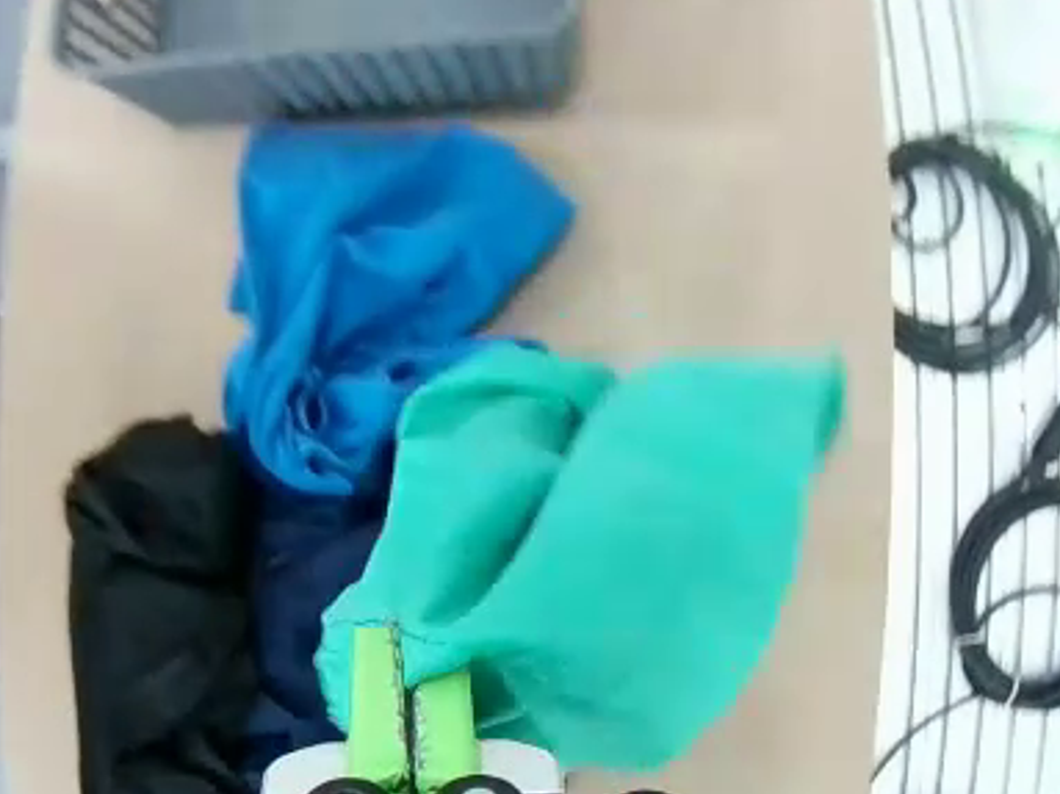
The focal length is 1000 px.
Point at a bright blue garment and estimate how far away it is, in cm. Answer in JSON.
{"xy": [388, 239], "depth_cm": 55.0}
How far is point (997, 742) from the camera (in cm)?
67.0
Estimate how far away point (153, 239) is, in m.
0.639
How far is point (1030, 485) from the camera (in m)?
0.672
